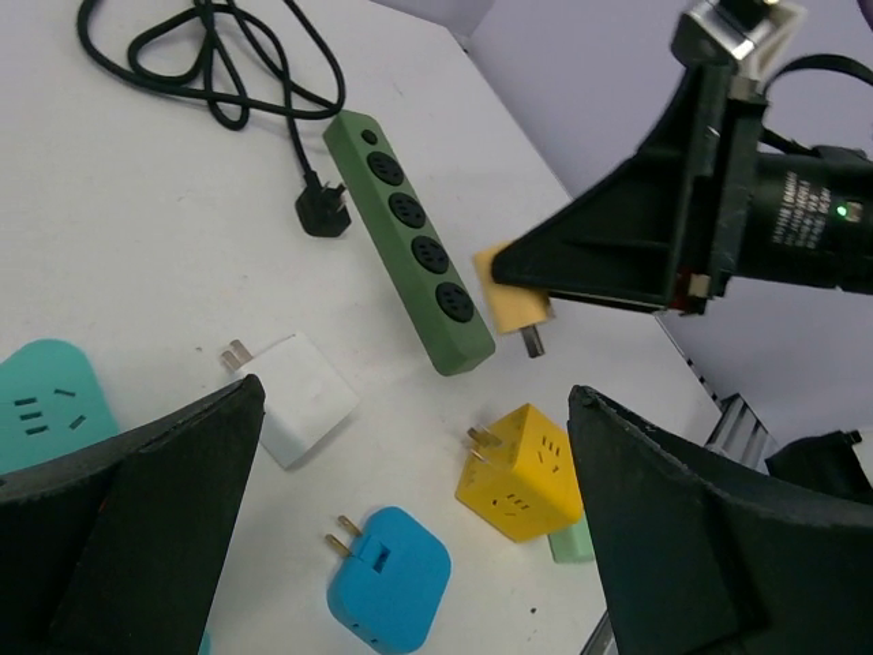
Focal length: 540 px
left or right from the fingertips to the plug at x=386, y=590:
left
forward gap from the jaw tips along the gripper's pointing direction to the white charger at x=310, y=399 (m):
0.073
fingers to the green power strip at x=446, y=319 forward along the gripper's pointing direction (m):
0.180
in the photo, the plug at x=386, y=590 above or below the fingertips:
below
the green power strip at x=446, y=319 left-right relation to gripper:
right
